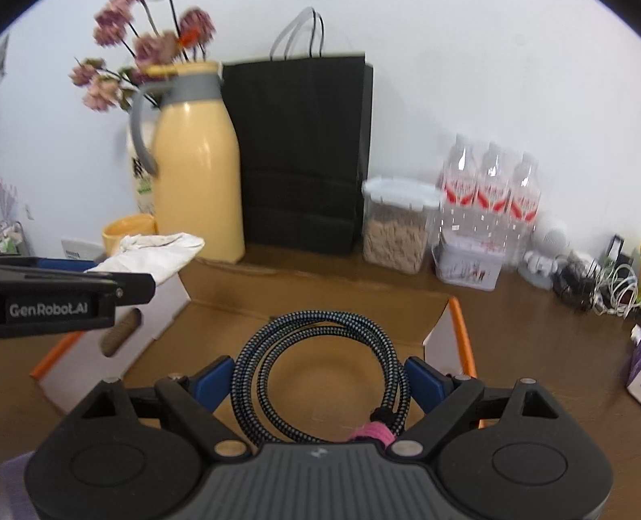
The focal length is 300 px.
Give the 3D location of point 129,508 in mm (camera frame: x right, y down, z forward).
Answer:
(-32, 40, 29)

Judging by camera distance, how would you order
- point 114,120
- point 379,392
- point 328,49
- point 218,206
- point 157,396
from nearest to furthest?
point 157,396, point 379,392, point 218,206, point 328,49, point 114,120

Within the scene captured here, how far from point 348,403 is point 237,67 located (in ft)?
1.715

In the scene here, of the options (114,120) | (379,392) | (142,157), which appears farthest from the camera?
(114,120)

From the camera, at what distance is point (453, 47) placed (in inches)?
15.56

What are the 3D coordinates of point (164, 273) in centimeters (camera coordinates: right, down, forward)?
(-10.5, 0.7, 18.4)

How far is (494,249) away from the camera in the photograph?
42.4cm

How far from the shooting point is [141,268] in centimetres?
17.4

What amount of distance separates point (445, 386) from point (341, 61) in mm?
432

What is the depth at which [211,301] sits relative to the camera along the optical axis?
0.354 meters

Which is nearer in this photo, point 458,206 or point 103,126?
point 458,206

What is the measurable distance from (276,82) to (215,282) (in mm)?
329

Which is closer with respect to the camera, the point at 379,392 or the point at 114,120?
the point at 379,392

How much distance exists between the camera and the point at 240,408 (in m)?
0.115

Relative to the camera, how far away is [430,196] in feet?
1.387

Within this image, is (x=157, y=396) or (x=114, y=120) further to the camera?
(x=114, y=120)

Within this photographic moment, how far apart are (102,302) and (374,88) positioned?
533mm

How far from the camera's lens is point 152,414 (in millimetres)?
74

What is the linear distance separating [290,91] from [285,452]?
48.0 centimetres

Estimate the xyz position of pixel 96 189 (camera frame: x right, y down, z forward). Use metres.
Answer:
(-0.727, -0.250, 0.767)

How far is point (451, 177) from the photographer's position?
46.8 cm

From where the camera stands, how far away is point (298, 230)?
1.665 feet

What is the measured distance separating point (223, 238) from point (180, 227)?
0.219ft
